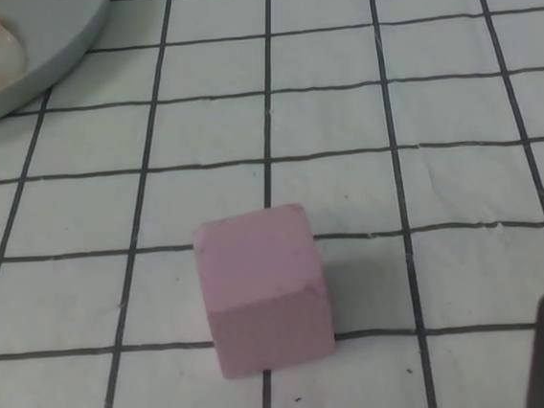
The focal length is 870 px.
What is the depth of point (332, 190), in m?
0.313
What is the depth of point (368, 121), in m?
0.337
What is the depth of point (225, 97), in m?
0.358
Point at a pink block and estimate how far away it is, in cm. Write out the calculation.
Location: (256, 253)
Edges: (246, 214), (282, 365)
Size in pixels = √((282 - 246)² + (365 - 214)²) = 155 px
Actual size ≈ 4.6 cm
Distance from the camera = focal length × actual size / size in pixels = 870 × 4.6 / 155 = 25.8 cm
